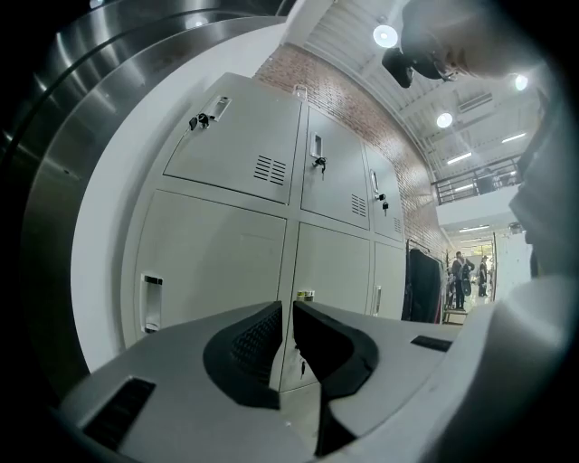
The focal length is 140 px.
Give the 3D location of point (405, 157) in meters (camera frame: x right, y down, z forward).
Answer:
(2.301, -1.472, 2.027)

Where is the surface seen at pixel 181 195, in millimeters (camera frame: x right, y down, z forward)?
(-192, -64, 202)

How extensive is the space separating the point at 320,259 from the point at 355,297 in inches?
6.62

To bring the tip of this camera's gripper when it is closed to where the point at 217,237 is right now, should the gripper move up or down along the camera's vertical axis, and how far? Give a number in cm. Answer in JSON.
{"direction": "up", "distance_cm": 4.4}

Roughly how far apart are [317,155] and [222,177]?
0.264 metres

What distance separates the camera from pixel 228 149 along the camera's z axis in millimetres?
251

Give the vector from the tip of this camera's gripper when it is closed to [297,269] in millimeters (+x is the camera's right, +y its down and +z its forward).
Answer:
(7, 25, 165)

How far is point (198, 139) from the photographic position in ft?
0.738

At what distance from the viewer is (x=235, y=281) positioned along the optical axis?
0.221 meters

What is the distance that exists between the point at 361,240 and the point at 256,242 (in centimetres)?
30.2

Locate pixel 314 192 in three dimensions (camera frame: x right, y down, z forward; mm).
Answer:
(61, -98, 326)

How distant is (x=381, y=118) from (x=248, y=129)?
3.187 metres

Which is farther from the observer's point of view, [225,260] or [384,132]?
[384,132]

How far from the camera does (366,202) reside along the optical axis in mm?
419

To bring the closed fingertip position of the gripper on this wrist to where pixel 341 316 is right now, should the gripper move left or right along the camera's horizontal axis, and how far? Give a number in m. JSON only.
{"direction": "right", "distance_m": 0.025}

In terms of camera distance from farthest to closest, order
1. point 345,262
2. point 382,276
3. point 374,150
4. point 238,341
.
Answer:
point 374,150, point 382,276, point 345,262, point 238,341

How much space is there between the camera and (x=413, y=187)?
1.906 metres

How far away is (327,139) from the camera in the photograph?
0.389m

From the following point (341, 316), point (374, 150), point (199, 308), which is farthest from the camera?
point (374, 150)

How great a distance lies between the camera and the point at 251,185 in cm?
26.1

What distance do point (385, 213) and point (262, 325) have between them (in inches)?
22.20

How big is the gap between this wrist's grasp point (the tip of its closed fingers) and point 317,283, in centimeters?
19.8

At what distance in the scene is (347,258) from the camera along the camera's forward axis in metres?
0.341

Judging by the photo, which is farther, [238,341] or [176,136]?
[176,136]

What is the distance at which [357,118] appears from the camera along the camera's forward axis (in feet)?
4.603

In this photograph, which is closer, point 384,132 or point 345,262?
point 345,262

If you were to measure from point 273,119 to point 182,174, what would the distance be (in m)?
0.277
